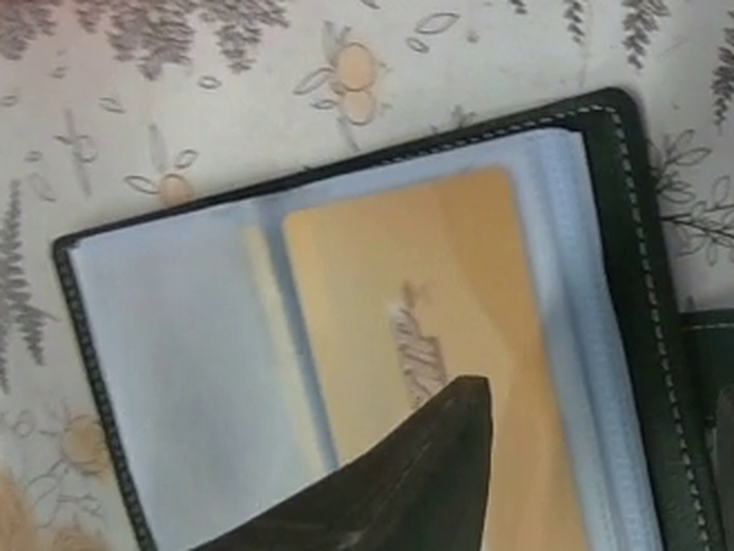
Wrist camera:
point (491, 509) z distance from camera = 7.3in
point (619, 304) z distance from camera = 6.5in
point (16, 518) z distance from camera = 12.1in
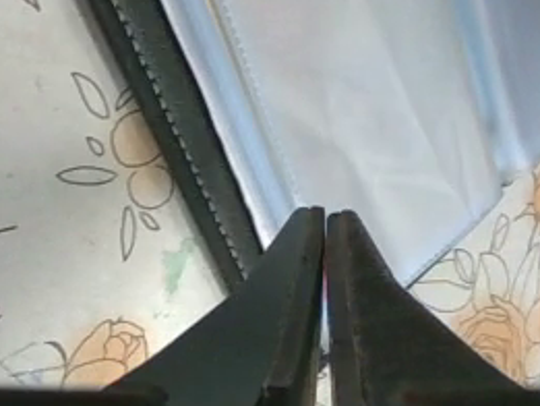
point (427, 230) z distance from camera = 8.3in
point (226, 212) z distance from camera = 6.8in
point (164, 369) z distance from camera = 3.4in
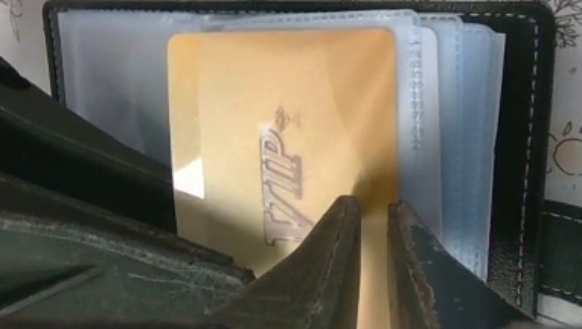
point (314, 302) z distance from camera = 3.5in
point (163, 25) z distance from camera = 7.7in
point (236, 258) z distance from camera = 6.6in
